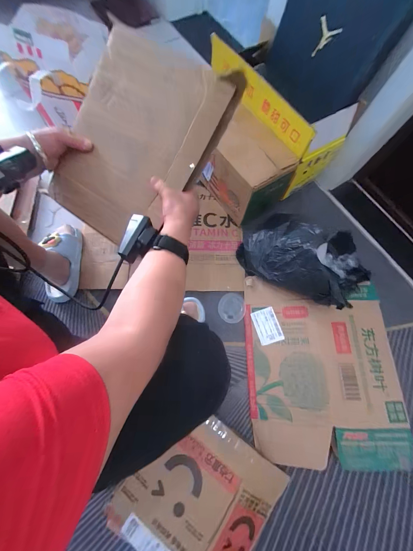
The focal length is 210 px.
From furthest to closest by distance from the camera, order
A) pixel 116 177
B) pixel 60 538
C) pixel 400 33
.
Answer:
1. pixel 400 33
2. pixel 116 177
3. pixel 60 538

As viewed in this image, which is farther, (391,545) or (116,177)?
(391,545)

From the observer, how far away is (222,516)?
46.5 cm

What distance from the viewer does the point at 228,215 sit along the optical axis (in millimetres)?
762

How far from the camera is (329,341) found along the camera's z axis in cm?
57.6

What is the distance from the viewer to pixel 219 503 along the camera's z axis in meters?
0.469

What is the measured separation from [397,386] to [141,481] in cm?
67.2

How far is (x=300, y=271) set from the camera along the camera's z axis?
0.544m

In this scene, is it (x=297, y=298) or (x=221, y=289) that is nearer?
(x=297, y=298)

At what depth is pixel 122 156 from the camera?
1.227ft

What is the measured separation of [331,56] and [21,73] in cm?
88.1

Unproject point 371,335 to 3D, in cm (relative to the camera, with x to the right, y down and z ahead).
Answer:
(45.7, 16.6, 57.8)

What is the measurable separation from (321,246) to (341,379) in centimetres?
35.4

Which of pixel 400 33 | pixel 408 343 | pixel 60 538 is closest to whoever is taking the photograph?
pixel 60 538

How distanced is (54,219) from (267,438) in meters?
0.949

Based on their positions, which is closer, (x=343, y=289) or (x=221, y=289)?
(x=343, y=289)

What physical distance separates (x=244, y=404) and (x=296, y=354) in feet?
0.688

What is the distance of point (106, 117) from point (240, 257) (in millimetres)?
485

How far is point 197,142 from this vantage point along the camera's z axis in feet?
1.139

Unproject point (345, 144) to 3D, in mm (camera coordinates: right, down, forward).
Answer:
(443, -418, 665)

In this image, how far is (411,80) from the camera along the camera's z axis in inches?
19.32

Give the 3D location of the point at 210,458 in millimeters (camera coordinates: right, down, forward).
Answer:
(9, 440, 501)

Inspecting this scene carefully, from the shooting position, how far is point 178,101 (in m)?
0.346
